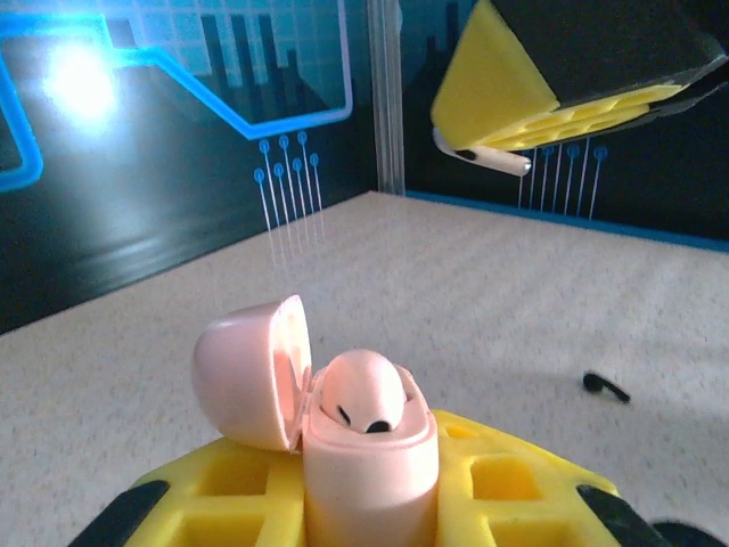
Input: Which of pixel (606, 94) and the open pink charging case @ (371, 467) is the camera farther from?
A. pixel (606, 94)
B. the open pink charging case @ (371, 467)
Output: A
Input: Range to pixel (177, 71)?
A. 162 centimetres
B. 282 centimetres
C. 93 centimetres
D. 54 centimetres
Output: D
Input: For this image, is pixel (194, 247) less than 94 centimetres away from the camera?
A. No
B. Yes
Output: B
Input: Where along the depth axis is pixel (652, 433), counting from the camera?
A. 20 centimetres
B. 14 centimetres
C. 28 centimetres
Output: C
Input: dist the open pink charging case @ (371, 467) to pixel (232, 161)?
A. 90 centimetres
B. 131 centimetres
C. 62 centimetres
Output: C
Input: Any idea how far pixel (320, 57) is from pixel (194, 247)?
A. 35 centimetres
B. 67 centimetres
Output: A
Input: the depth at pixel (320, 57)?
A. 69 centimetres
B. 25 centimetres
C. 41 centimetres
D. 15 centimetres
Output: A
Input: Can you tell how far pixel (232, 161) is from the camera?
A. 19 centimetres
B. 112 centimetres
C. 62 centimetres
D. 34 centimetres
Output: C
